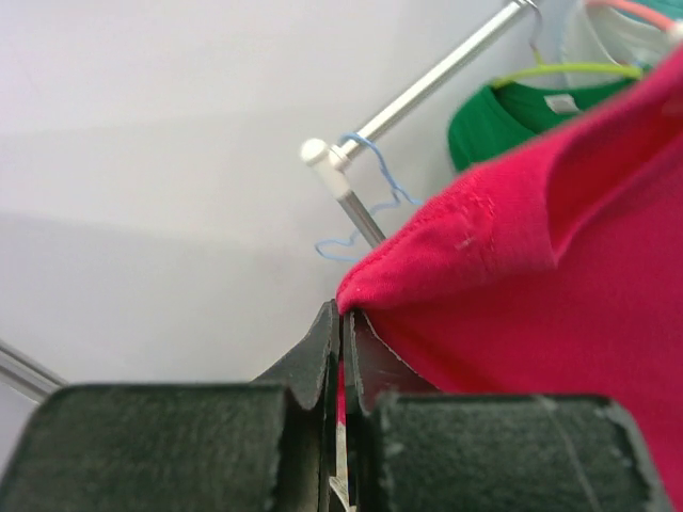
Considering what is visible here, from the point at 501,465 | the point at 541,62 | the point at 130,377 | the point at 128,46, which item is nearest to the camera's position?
the point at 501,465

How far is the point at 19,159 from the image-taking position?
0.529 meters

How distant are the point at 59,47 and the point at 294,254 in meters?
0.407

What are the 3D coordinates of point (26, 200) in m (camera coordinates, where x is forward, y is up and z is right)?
(0.545, 0.076, -0.424)

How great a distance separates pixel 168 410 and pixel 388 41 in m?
0.698

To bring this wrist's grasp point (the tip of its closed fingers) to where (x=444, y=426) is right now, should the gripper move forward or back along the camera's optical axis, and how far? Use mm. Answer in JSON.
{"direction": "back", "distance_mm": 118}

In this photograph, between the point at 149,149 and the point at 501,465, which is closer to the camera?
the point at 501,465

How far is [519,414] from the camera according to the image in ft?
0.106

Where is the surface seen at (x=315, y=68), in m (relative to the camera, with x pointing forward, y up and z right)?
(0.612, 0.278, -0.048)

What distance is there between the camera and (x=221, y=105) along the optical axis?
585 mm

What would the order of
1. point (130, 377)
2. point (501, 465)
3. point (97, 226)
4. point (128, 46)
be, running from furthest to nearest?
point (130, 377)
point (97, 226)
point (128, 46)
point (501, 465)

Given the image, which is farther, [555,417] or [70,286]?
[70,286]

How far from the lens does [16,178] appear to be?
53.4cm

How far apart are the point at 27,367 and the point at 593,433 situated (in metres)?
0.755

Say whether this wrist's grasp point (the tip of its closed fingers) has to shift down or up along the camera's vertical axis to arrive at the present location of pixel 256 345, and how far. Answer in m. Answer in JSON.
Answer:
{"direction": "down", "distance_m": 0.129}

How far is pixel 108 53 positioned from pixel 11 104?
0.132 m

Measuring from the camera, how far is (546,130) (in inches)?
20.44

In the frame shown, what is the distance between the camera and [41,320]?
59.0cm

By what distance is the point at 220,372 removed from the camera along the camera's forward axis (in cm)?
70.1

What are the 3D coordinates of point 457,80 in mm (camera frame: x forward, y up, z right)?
(682, 291, 179)

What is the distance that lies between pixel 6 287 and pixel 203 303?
25.7 centimetres

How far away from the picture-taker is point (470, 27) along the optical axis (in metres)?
0.672

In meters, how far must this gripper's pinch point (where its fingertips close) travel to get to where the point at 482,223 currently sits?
0.068

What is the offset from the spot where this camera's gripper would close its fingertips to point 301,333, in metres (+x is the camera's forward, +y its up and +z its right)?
(0.583, -0.113, -0.079)

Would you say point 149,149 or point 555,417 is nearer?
point 555,417

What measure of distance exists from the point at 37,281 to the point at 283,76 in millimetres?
449

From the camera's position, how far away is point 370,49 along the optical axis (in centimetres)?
63.0
